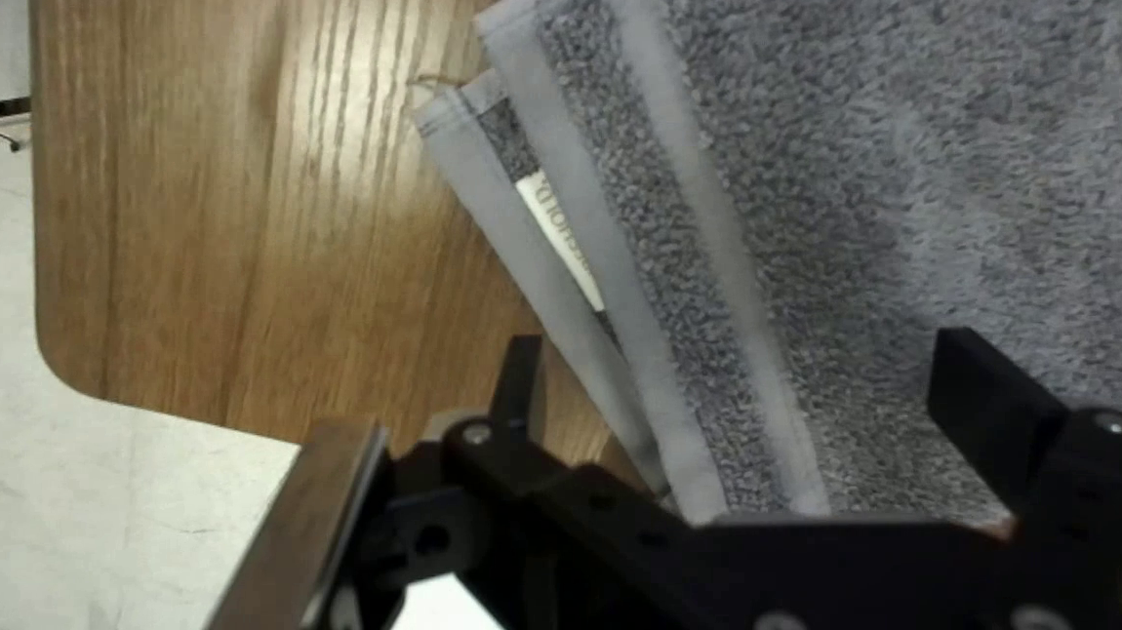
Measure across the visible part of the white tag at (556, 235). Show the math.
Actual span ≈ 3.9 cm
Edges: (527, 176), (594, 309)
Span in pixels = √((594 - 527)² + (309 - 176)²) = 149 px
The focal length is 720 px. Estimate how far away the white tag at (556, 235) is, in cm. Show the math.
Distance = focal length × actual span / span in pixels = 720 × 3.9 / 149 = 18.8 cm
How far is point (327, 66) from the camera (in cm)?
17.2
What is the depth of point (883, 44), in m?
0.161
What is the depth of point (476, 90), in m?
0.173
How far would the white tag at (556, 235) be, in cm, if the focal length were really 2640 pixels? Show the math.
Distance = focal length × actual span / span in pixels = 2640 × 3.9 / 149 = 69.1 cm
